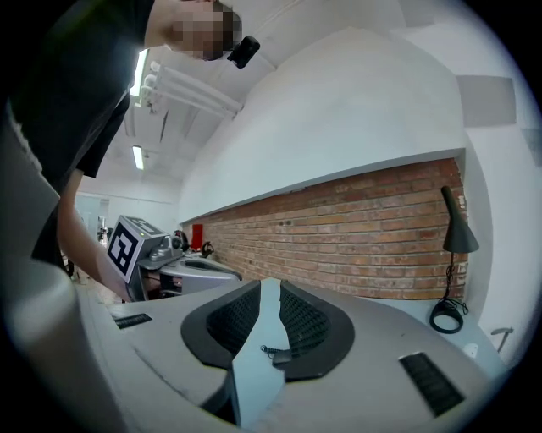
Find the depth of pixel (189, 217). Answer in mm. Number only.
2537
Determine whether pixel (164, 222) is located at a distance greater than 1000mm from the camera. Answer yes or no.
Yes
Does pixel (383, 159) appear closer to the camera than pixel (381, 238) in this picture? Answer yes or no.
Yes
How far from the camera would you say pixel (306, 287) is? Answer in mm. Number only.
89
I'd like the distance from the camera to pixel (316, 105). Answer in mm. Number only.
647
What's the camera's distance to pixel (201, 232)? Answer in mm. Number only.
2210
